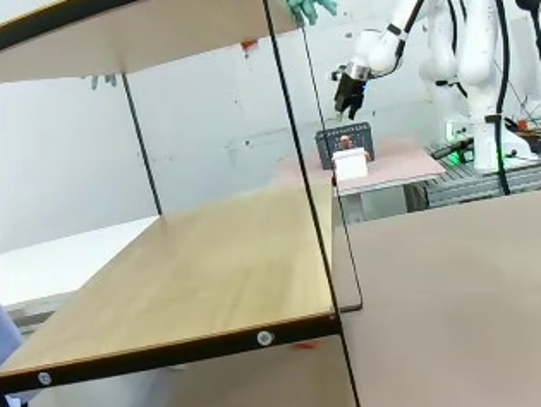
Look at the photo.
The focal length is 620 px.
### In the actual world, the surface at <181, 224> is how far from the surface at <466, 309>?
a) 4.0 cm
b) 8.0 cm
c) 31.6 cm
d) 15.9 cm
c) 31.6 cm

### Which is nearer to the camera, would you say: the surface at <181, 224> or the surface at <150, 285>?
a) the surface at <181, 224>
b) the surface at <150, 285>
b) the surface at <150, 285>

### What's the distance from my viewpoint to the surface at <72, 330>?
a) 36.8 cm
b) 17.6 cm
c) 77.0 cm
a) 36.8 cm

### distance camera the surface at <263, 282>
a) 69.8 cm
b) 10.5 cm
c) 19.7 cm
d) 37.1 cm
d) 37.1 cm

